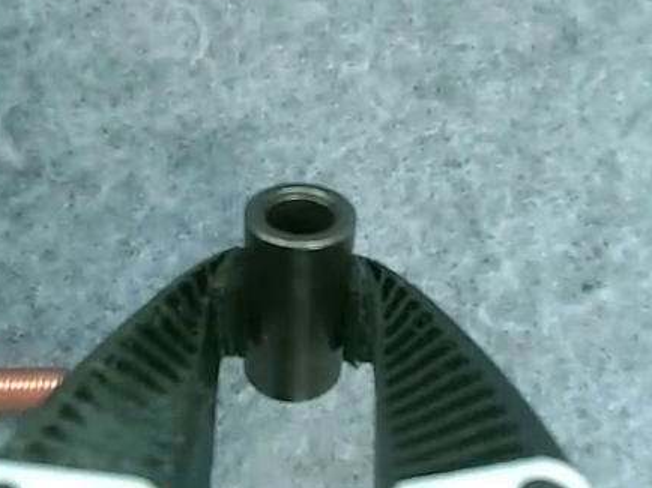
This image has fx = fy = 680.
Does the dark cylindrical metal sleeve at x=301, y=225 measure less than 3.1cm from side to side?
yes
